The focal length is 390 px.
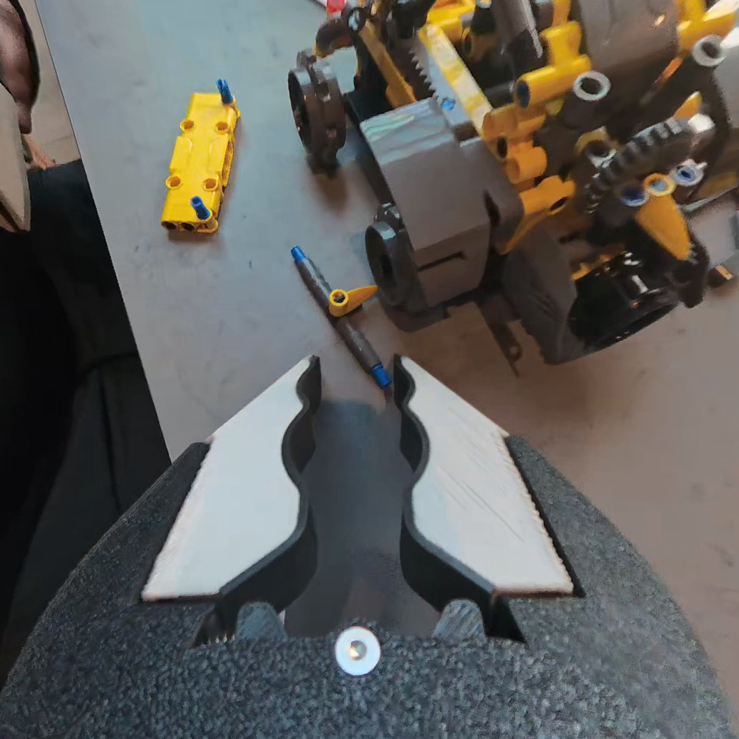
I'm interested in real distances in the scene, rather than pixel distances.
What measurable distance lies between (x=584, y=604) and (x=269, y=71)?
256 mm

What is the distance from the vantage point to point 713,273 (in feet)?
0.552

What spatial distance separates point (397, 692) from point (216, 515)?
4.5 cm

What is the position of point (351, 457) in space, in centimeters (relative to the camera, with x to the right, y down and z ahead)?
(-0.7, 3.5, 14.7)

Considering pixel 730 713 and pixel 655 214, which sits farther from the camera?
pixel 655 214

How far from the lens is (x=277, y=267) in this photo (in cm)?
17.4

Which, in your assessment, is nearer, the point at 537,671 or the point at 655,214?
the point at 537,671

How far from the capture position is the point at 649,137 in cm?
10.4

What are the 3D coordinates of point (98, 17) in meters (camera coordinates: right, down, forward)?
(-0.147, -0.187, 0.224)

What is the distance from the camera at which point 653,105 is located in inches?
4.60

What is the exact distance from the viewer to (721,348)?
163 mm

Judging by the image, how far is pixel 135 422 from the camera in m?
0.247

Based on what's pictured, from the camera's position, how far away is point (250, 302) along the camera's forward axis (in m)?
0.169

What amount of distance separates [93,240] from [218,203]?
185 mm

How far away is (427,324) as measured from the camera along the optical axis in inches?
6.54

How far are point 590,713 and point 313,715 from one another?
33 millimetres

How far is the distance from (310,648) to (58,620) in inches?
1.54

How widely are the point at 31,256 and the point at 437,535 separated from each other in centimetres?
33.0

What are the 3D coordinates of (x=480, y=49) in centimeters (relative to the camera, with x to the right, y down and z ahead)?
(3.7, -10.7, 14.3)

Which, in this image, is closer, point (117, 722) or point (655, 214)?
point (117, 722)

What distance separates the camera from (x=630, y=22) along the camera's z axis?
0.102 m
